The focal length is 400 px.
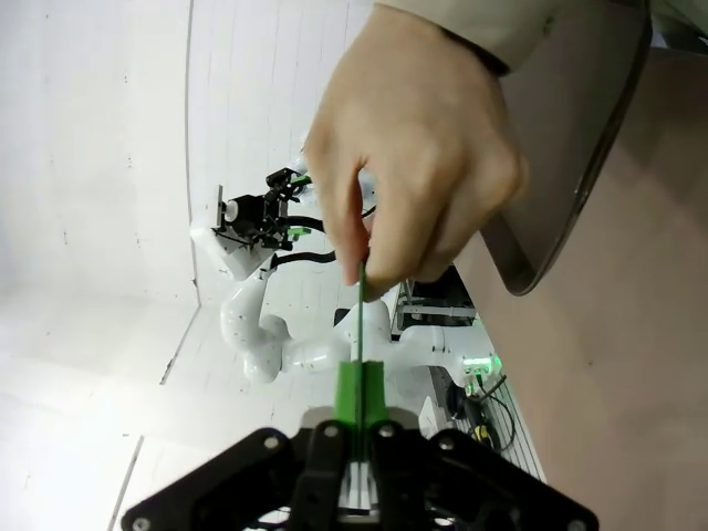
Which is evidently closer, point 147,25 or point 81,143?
point 147,25

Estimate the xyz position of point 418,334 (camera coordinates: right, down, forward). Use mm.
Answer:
(175, 158, 1035)

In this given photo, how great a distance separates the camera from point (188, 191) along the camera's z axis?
3.206 m

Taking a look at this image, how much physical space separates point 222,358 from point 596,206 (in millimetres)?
3490

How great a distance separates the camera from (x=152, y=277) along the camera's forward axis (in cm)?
370.0

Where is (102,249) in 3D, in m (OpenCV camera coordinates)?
(-2.560, -0.263, 3.481)

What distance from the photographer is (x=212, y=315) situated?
3879 mm

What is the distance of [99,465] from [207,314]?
1.910 meters

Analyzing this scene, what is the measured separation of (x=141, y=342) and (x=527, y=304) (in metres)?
3.716

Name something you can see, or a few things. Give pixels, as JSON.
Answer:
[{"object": "PCB", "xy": [361, 314]}]

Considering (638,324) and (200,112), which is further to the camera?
(200,112)

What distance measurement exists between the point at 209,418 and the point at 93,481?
1.138 m

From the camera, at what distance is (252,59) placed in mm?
2610

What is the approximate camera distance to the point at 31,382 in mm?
2744

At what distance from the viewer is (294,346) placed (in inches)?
45.03

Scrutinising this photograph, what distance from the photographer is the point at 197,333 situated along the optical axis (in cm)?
366.9

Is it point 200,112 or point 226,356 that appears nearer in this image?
point 200,112

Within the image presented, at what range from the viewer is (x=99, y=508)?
2099 millimetres
